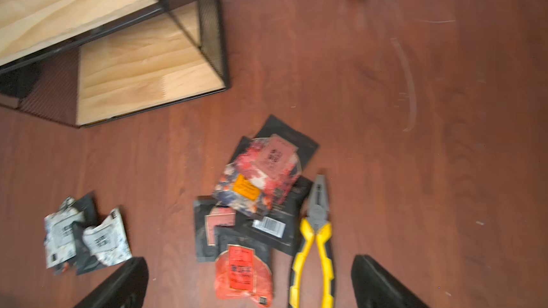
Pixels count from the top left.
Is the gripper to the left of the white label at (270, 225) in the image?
Yes

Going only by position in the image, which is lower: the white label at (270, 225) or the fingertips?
The fingertips

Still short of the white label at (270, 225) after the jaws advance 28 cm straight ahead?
No

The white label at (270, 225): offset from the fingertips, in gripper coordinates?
Right by 2.1 cm, down by 10.7 cm, forward by 13.1 cm

